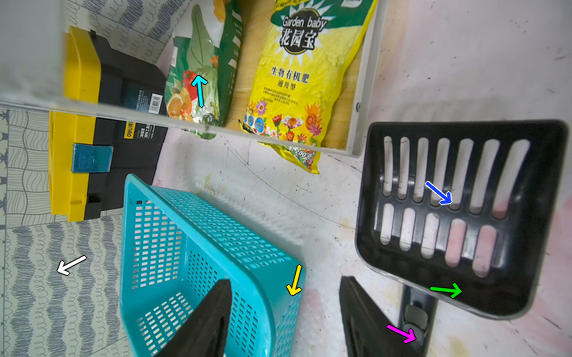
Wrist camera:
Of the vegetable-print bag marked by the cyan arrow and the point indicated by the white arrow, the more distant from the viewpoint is the point indicated by the white arrow.
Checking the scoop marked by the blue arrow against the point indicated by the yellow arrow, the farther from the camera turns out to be the point indicated by the yellow arrow.
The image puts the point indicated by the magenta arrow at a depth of 0.14 meters.
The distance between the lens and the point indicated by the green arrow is 0.14 meters.
